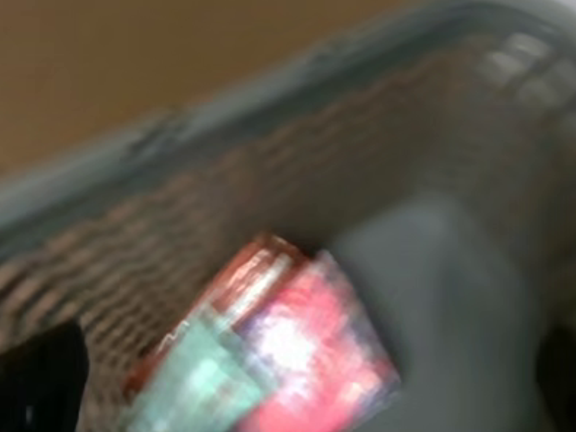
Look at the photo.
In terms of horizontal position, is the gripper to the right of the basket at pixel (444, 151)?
Nope.
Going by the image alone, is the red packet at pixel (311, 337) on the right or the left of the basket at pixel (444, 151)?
left
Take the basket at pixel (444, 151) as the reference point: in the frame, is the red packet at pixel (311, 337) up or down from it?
down
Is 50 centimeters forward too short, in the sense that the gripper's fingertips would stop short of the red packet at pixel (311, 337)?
Nope.
